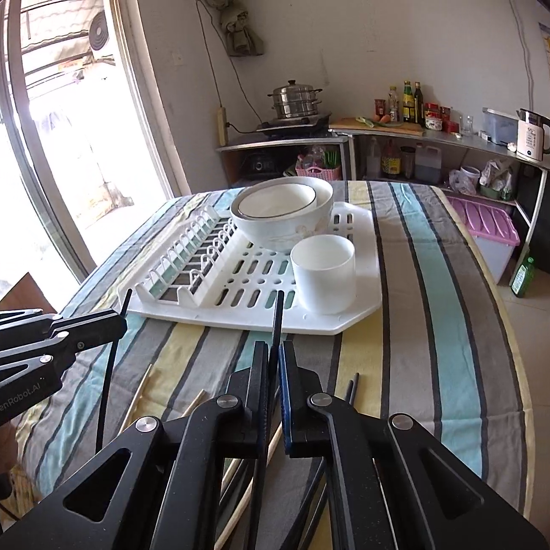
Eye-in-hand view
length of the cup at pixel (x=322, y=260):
4 in
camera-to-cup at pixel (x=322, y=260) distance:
11 in
